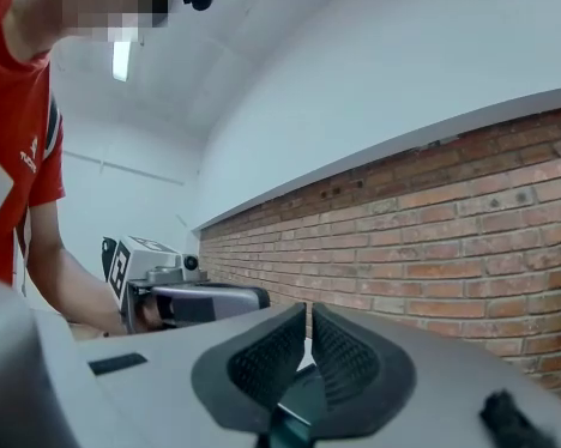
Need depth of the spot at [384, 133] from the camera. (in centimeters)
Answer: 49.0 cm
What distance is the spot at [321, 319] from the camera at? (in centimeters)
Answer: 9.4 cm
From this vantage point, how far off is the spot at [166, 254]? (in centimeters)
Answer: 20.0 cm
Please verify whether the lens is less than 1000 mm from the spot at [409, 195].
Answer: Yep
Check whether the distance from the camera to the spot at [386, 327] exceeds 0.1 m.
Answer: Nope
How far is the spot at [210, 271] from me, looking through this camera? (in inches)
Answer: 83.6 in
